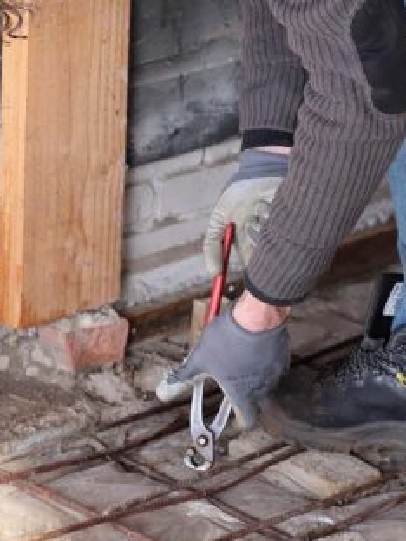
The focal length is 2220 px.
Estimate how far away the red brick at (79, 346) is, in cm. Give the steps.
Opposite edges: (44, 350), (130, 329)
Real size ≈ 12.2 cm
Size in the image = sqrt((130 - 44)^2 + (350 - 329)^2) = 89 px
Depth = focal length * real size / size in the image = 2220 * 12.2 / 89 = 304.3 cm
